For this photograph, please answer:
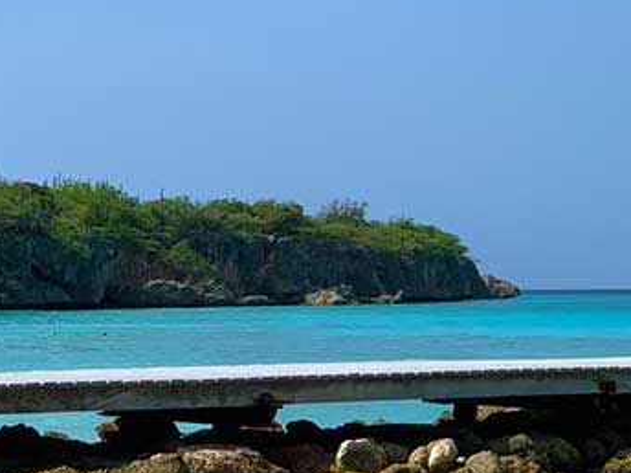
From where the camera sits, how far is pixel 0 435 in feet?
52.8

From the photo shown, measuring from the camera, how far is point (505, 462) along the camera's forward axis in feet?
52.0

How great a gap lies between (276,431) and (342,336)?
130 feet

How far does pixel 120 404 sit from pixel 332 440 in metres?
2.58

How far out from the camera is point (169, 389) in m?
16.6

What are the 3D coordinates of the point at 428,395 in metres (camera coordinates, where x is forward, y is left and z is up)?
(18.23, -1.29, -1.83)

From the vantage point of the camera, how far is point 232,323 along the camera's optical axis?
70101 mm

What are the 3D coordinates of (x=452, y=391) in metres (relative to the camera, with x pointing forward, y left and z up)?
(18.48, -1.59, -1.81)

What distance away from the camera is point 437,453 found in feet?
52.2

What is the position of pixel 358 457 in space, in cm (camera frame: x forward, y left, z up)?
(1587, -43, -223)

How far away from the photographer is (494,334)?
61.6 metres

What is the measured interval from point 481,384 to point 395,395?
130 cm

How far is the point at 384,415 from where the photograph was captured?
2656 cm

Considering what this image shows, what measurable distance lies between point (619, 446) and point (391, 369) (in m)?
2.72

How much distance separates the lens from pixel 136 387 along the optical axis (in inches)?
646

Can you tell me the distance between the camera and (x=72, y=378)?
1618 centimetres
